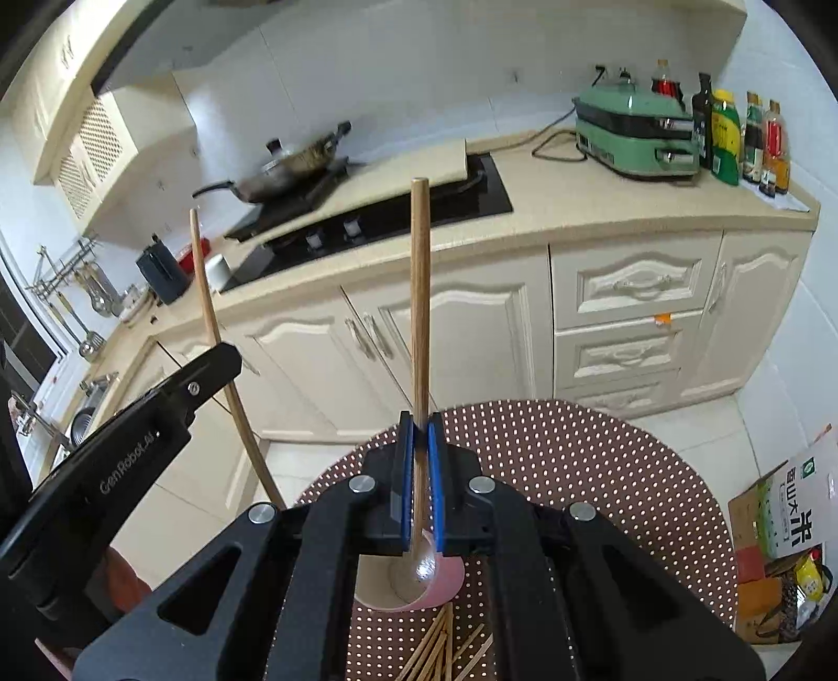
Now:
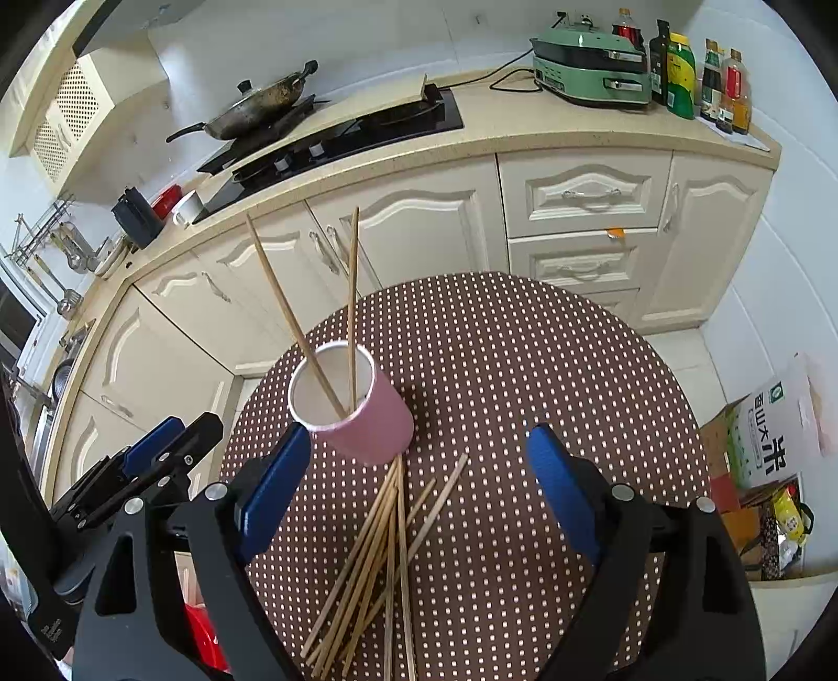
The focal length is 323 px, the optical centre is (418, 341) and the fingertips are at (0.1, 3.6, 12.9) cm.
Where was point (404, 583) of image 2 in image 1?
out of view
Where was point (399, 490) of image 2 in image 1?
[448, 633]
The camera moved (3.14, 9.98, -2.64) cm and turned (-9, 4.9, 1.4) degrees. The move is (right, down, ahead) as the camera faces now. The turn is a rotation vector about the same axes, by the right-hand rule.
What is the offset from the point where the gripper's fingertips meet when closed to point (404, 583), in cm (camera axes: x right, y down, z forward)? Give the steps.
In image 1: out of view, so can't triangulate
Depth ≈ 22.6 cm
Right of the camera ≈ -1.3 cm
Down from the camera ≈ 21.3 cm
From the fingertips = (right, down, depth) - fingertips = (-1.3, 21.3, 22.6) - (0.1, 3.6, 12.9) = (-1.4, 17.7, 9.7) cm
Between the fingers? no
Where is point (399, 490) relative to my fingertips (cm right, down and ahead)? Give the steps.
In image 1: (448, 633)
Lens distortion: too large to triangulate
Depth ≈ 27.4 cm
Right of the camera ≈ -1.7 cm
Down from the camera ≈ 13.6 cm
From the fingertips = (right, down, depth) - fingertips = (-1.7, 13.6, 27.4) - (0.1, 3.6, 12.9) = (-1.8, 10.0, 14.5) cm
Between the fingers? no
